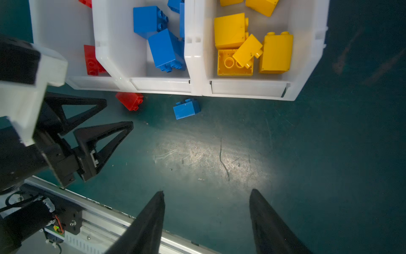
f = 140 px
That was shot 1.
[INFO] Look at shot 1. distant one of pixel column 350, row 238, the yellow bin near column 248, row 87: pixel column 350, row 238
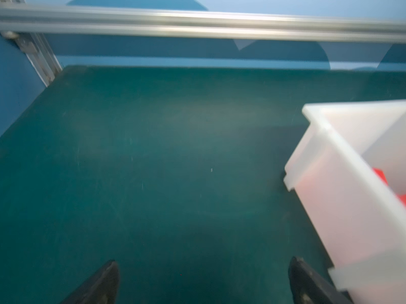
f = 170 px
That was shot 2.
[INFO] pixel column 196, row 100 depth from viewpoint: 0.30 meters
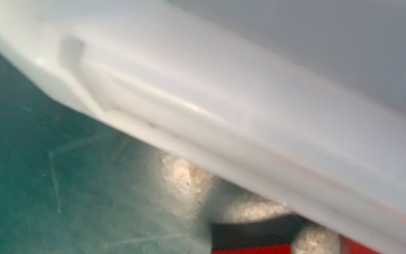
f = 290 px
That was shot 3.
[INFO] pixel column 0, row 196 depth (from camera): 0.13 meters
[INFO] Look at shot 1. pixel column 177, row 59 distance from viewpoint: 0.19 meters
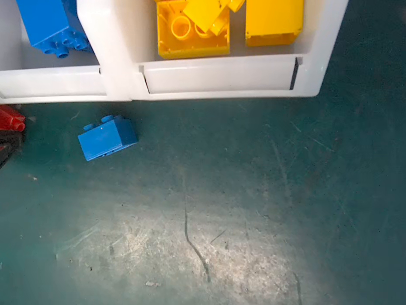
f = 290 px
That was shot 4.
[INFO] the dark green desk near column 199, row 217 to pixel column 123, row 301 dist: 0.10 meters
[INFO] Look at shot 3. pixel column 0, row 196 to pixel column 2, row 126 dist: 0.03 meters
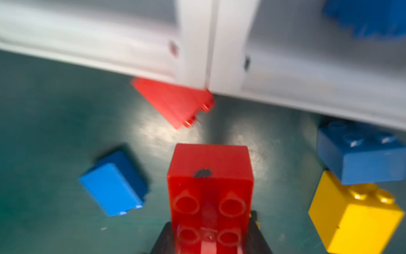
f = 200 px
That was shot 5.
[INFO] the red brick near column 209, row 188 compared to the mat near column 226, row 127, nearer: the red brick
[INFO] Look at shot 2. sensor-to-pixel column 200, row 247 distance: 0.15 meters
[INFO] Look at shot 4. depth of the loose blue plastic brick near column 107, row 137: 0.21 meters
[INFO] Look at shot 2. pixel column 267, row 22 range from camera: 0.32 meters
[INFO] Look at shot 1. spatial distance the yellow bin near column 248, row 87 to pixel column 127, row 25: 0.19 meters
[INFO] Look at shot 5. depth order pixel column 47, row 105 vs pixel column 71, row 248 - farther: pixel column 71, row 248
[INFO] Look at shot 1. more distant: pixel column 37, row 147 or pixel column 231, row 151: pixel column 231, row 151
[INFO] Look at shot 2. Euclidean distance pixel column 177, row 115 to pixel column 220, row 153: 0.09 meters
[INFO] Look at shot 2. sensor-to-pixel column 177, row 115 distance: 0.27 meters
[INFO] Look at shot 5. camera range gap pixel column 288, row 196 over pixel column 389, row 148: 0.05 meters
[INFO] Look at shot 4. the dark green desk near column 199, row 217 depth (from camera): 0.24 meters
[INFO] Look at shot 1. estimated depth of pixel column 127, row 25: 0.20 meters
